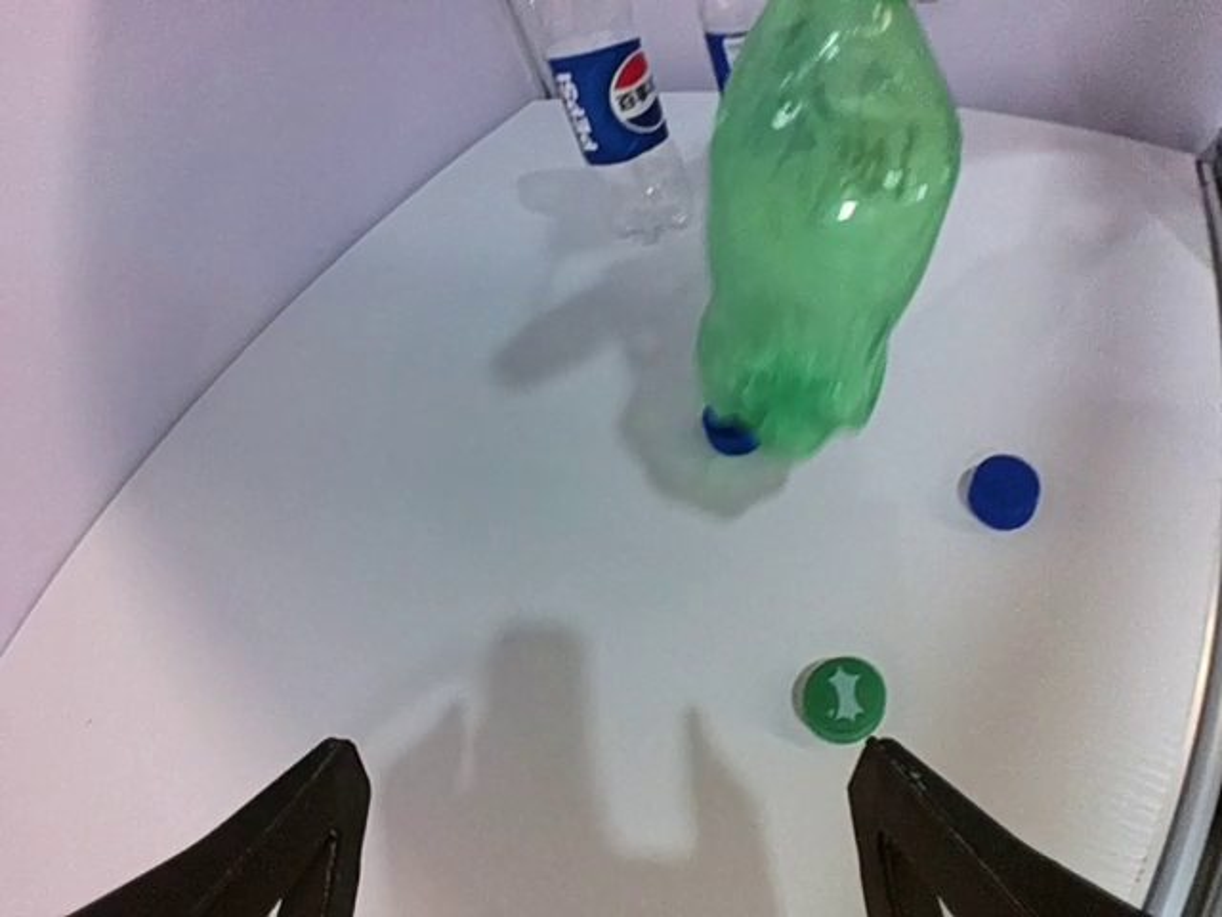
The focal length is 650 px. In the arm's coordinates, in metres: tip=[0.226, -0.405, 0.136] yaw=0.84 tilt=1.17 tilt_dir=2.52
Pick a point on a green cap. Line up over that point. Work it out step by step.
Green cap: pixel (837, 692)
Going straight down, the gripper lands at: (706, 854)
Gap right in the image ≈ 0.051 m
Gap up in the image ≈ 0.048 m
Image right, in the arm's axes = (cos(yaw), sin(yaw)) = (cos(0.84), sin(0.84)) = (0.667, 0.745)
Image up, in the arm's axes = (-sin(yaw), cos(yaw)) = (-0.745, 0.667)
Move = gap right × image right + gap up × image up = 0.051 × (0.667, 0.745) + 0.048 × (-0.745, 0.667) = (-0.002, 0.070) m
Target = tip + move = (0.226, -0.405) + (-0.002, 0.070) = (0.224, -0.335) m
Distance to move = √((-0.002)² + 0.070²) = 0.070 m
Lined up before moving (within 0.02 m)? 0.070 ≥ 0.02, so no
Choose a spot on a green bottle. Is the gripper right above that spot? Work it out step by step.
Green bottle: pixel (837, 144)
Going straight down, the gripper lands at: (706, 854)
Gap right in the image ≈ 0.060 m
Gap up in the image ≈ 0.102 m
Image right, in the arm's axes = (cos(yaw), sin(yaw)) = (cos(0.84), sin(0.84)) = (0.667, 0.745)
Image up, in the arm's axes = (-sin(yaw), cos(yaw)) = (-0.745, 0.667)
Move = gap right × image right + gap up × image up = 0.060 × (0.667, 0.745) + 0.102 × (-0.745, 0.667) = (-0.036, 0.113) m
Target = tip + move = (0.226, -0.405) + (-0.036, 0.113) = (0.190, -0.292) m
Distance to move = √((-0.036)² + 0.113²) = 0.119 m
Lined up (within 0.02 m)? 0.119 ≥ 0.02, so no
